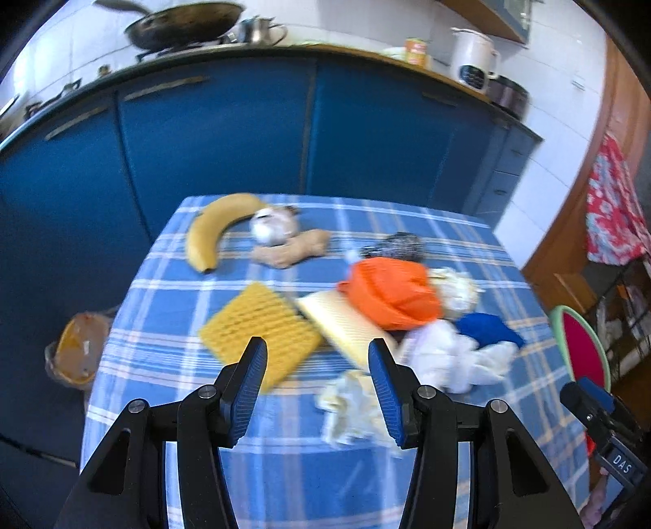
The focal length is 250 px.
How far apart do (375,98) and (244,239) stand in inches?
17.66

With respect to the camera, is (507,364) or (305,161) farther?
(305,161)

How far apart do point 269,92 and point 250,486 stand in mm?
556

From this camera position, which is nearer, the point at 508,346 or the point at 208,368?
the point at 508,346

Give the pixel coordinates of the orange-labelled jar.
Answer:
(415, 52)

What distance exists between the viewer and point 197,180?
1.456ft

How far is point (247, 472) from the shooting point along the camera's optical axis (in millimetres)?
133

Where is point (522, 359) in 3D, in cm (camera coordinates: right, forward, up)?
(23.7, 21.1, -9.5)

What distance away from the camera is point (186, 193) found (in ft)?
1.48

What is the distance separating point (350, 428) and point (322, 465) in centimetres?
3.9

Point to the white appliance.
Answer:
(472, 61)

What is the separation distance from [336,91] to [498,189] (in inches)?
38.63

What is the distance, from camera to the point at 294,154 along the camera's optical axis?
499 millimetres

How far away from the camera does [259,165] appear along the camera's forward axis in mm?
483

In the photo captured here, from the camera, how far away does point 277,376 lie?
0.589 feet

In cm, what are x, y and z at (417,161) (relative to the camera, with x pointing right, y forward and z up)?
(28.8, 64.2, 34.3)

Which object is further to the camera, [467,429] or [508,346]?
[508,346]

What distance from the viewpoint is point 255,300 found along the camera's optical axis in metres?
0.21

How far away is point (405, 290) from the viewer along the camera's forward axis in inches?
7.04
